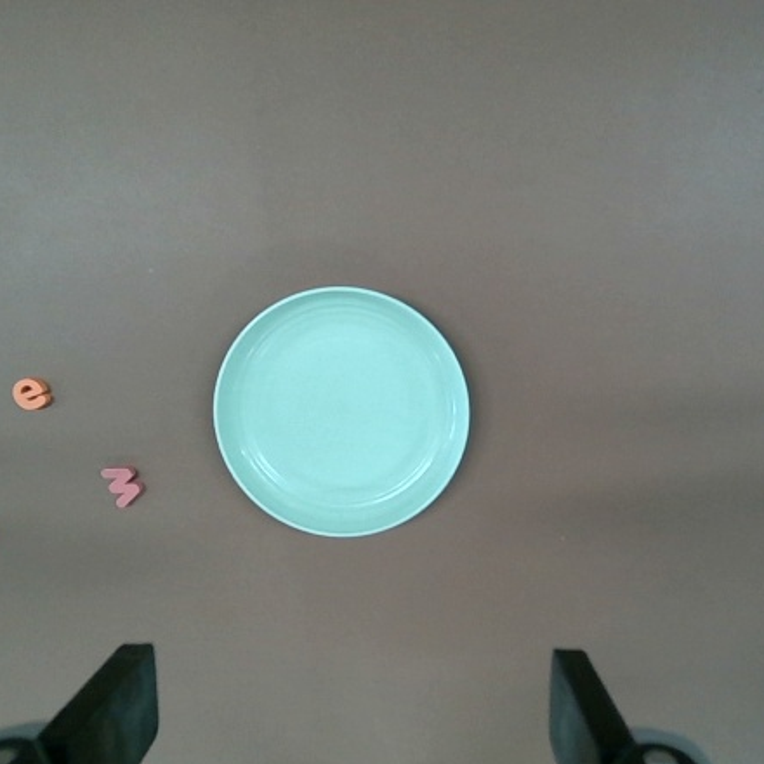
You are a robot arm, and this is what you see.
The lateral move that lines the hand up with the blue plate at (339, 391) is 3.7 centimetres left.
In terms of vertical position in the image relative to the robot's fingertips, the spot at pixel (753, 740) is further down.
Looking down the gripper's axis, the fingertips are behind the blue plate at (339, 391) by 38.3 centimetres.
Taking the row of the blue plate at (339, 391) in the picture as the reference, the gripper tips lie below it.
